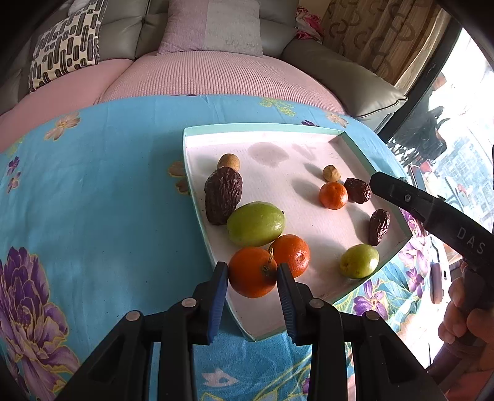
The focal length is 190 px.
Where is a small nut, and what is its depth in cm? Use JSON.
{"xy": [230, 160], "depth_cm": 19.6}
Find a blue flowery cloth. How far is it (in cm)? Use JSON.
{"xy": [100, 234], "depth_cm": 14.4}
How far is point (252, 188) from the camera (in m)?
0.215
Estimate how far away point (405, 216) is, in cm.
28.2
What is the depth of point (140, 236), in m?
0.157
